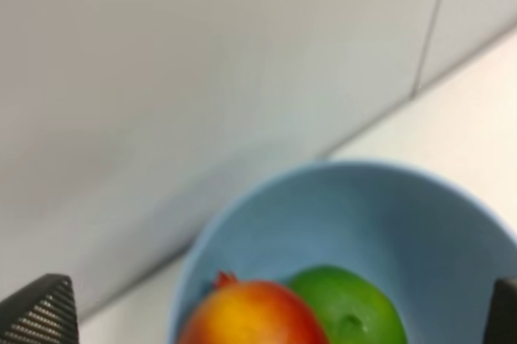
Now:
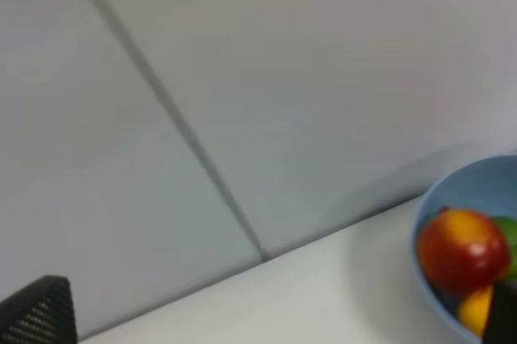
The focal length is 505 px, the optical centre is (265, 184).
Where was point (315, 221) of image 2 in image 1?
hidden
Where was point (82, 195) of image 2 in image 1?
out of view
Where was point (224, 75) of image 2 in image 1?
out of view
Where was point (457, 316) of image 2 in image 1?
out of view
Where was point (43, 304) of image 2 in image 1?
on the gripper
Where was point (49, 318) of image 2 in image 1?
on the gripper
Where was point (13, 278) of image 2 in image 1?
out of view
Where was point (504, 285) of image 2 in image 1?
on the gripper
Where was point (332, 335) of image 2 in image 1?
out of view
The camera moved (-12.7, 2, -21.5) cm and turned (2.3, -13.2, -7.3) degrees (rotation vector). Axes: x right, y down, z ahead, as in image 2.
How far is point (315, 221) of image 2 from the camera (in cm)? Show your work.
In image 1: hidden, so can't triangulate
Depth: about 54.7 cm
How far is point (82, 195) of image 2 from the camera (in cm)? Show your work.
In image 1: out of view, so can't triangulate
Depth: about 38.7 cm
